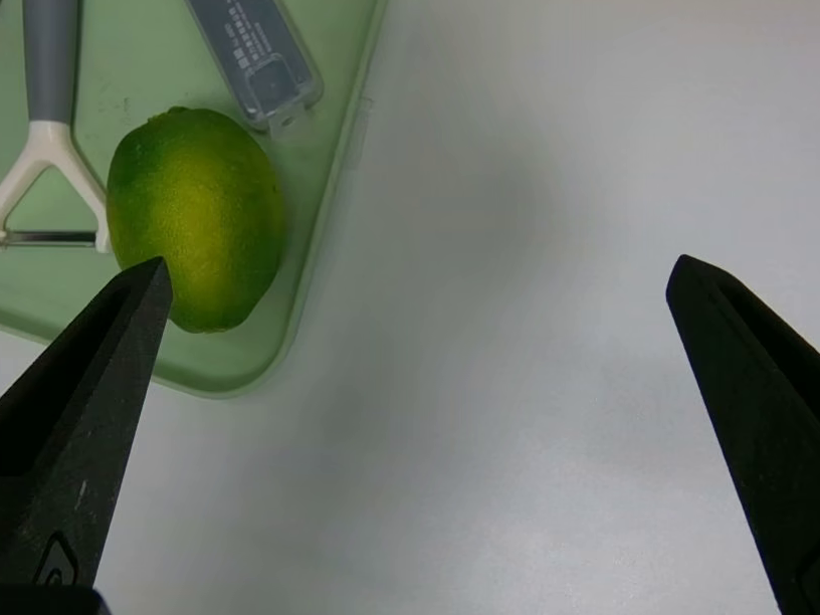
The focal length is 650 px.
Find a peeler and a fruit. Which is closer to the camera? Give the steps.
Peeler: at (45, 93), depth: about 28.8 cm
Fruit: at (192, 187), depth: about 22.4 cm
Compare the depths: 22.4 < 28.8
Answer: fruit
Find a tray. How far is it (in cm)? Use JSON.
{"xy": [22, 289], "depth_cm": 30.5}
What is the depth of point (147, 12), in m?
0.296
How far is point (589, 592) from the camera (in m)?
0.255
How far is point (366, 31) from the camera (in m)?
0.276
